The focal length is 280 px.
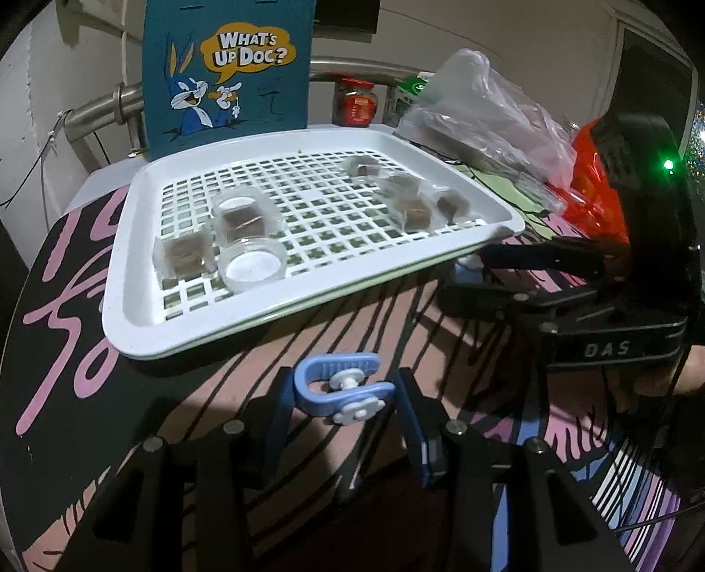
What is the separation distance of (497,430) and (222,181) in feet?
1.008

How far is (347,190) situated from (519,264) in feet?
0.539

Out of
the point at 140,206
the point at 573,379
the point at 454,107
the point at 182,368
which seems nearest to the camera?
the point at 182,368

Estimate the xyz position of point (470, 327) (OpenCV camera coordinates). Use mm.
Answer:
(77, 26, 170)

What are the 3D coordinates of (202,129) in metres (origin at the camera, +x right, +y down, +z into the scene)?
(-0.228, -0.245, 0.340)

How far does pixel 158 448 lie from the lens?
0.057m

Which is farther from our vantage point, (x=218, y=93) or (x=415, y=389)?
(x=218, y=93)

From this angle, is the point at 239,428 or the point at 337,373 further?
the point at 337,373

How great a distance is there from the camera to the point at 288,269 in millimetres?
169

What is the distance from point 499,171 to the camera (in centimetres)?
39.2

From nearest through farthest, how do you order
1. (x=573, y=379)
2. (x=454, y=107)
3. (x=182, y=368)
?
(x=182, y=368)
(x=573, y=379)
(x=454, y=107)

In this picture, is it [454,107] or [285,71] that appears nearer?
[285,71]

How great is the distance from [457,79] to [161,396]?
1.760 ft

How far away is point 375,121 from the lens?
577 millimetres

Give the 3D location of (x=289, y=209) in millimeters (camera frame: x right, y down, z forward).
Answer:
(-51, -63, 220)

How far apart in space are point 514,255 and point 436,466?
173 mm

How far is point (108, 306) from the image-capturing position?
0.102m

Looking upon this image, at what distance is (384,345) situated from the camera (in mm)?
154

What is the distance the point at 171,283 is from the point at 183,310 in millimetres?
28

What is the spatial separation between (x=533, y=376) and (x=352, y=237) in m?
0.158

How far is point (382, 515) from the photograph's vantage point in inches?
3.51

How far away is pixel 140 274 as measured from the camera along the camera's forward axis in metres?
0.140

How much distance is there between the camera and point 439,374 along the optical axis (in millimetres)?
144
